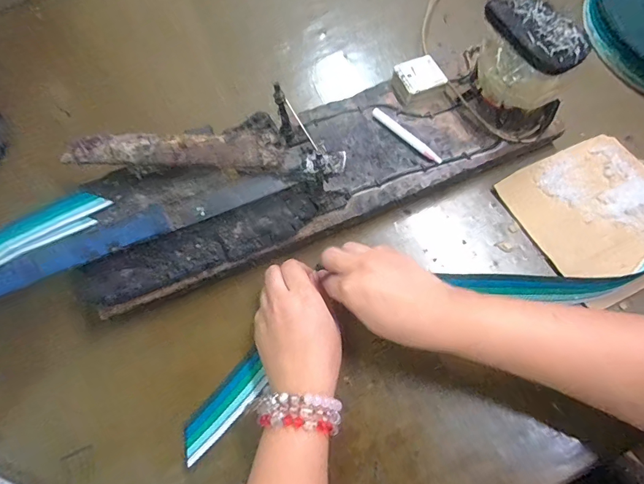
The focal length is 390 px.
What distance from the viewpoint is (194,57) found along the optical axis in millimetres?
607

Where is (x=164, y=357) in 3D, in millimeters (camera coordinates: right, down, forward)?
(-152, 110, 378)

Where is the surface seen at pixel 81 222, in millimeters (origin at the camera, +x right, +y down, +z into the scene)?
(-239, -20, 391)

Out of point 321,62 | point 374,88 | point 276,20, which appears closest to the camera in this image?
point 374,88

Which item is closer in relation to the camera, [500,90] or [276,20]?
[500,90]

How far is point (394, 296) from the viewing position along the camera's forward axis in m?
0.306

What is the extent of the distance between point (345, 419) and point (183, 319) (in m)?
0.183

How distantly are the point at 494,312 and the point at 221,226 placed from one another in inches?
10.08

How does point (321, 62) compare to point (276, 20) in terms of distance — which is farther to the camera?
point (276, 20)

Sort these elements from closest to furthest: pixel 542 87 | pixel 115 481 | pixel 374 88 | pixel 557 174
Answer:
pixel 115 481 < pixel 542 87 < pixel 557 174 < pixel 374 88

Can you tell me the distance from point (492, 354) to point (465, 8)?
494 millimetres

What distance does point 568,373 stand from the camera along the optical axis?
27.2 cm

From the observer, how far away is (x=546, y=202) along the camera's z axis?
1.355 ft

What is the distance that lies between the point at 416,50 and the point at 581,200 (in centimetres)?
27.9

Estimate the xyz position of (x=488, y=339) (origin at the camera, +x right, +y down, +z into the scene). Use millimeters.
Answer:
(122, 71, 289)

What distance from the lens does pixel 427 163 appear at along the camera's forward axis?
0.416 m

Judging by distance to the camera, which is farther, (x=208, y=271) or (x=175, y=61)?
(x=175, y=61)

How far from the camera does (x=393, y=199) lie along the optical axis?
0.399 m

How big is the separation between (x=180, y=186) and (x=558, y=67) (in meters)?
0.374

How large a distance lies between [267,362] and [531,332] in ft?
0.671

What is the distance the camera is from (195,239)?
1.256 ft

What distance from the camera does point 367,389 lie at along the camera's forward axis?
0.341m

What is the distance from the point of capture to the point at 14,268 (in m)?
0.357
